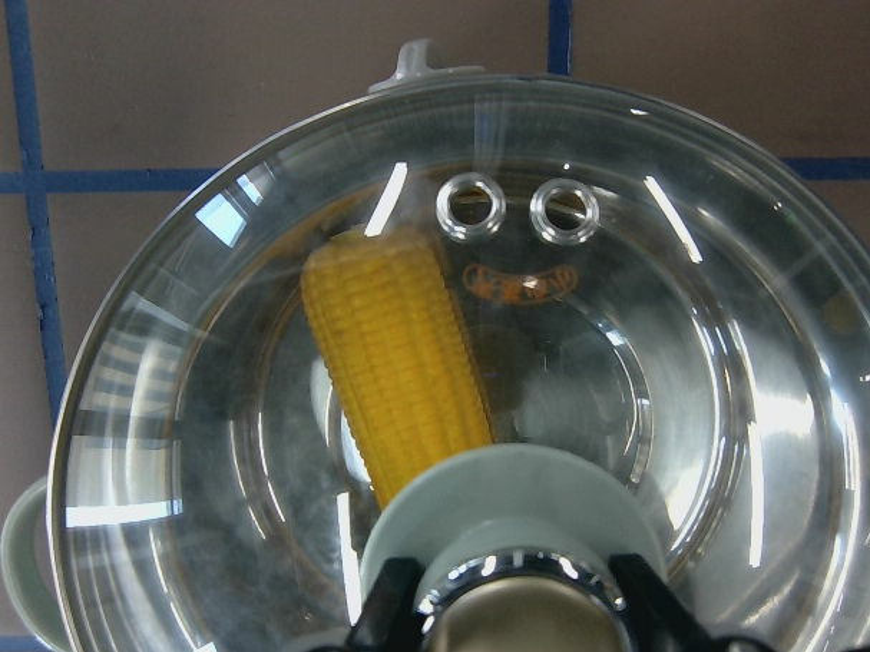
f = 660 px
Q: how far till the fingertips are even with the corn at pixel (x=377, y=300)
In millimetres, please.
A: 61mm
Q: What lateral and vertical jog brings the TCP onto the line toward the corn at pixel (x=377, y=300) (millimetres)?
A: left by 40mm; up by 68mm
